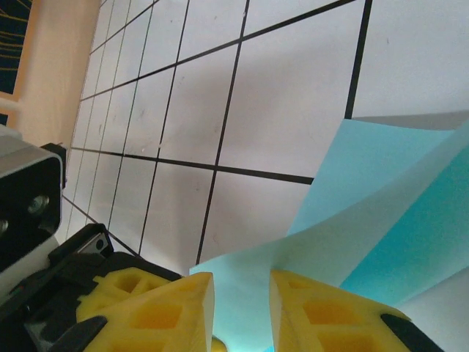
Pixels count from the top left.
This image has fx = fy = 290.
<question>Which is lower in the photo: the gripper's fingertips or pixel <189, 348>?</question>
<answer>Pixel <189, 348>.</answer>
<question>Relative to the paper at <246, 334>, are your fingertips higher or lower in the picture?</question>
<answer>Higher.</answer>
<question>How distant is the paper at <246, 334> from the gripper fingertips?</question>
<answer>Approximately 3.4 cm.</answer>
